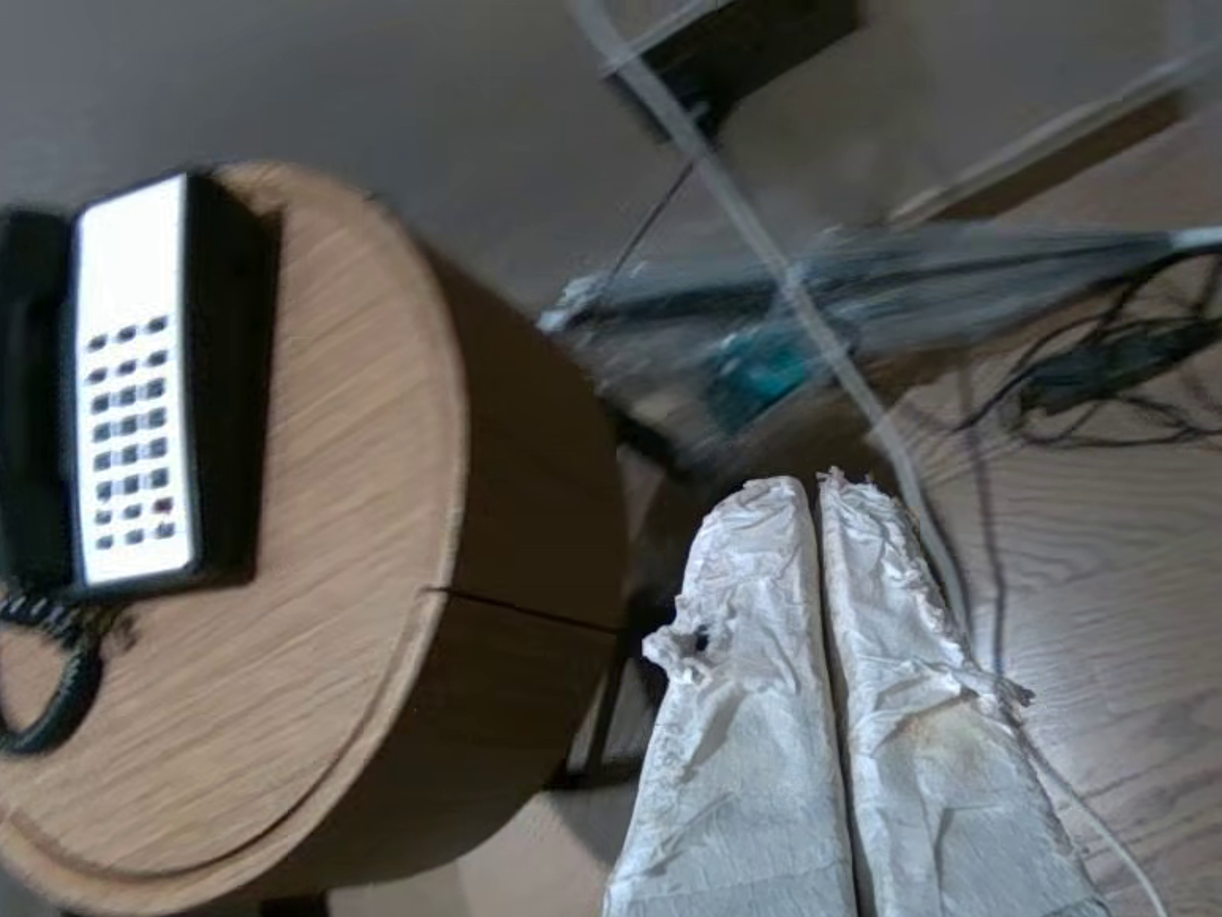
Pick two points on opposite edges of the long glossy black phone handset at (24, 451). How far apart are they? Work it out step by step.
Actual size ≈ 28.1 cm
Edges: (13, 209), (39, 753)
Apparent size = √((39 − 13)² + (753 − 209)²) = 545 px
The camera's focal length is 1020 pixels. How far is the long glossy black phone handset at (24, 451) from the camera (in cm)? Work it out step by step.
Distance from the camera = focal length × actual size / apparent size = 1020 × 28.1 / 545 = 52.6 cm
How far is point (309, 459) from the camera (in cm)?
50.1
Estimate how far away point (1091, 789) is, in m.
0.856
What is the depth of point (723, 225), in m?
0.887
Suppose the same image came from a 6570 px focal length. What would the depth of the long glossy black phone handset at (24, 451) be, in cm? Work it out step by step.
Distance from the camera = focal length × actual size / apparent size = 6570 × 28.1 / 545 = 338.7 cm
